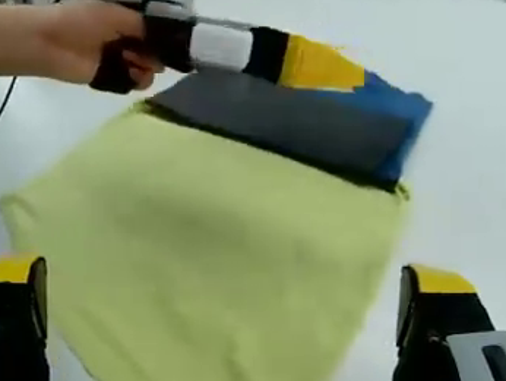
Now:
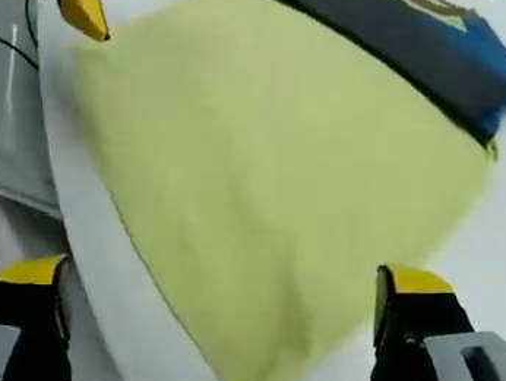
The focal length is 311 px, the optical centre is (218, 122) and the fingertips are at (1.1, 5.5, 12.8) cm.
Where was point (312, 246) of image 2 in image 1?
[248, 342]
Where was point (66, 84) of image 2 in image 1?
out of view
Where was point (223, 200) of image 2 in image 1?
[156, 319]
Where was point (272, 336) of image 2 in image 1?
out of view
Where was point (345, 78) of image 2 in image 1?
[243, 180]
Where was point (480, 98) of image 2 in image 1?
[378, 149]
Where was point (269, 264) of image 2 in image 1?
[213, 365]
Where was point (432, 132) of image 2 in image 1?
[337, 202]
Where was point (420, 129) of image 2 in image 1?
[325, 203]
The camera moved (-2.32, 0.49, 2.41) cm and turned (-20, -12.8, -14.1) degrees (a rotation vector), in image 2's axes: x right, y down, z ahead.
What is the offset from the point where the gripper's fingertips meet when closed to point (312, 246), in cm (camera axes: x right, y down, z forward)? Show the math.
Same point in image 1: (248, 342)
Lens distortion: too large to triangulate
Estimated depth ≈ 15.8 cm
Right of the camera ≈ 5.2 cm
Down from the camera ≈ 6.9 cm
Offset = (right, down, depth) − fingertips = (5.2, 6.9, 15.8) − (1.1, 5.5, 12.8) = (4.1, 1.4, 3.0) cm
Between the fingers? no
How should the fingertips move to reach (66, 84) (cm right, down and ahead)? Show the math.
Same point in image 1: out of view, so can't triangulate
Estimated depth ≈ 29.3 cm
Right of the camera ≈ -15.7 cm
Down from the camera ≈ -3.9 cm
Offset = (right, down, depth) − fingertips = (-15.7, -3.9, 29.3) − (1.1, 5.5, 12.8) = (-16.8, -9.4, 16.5) cm
Between the fingers? no
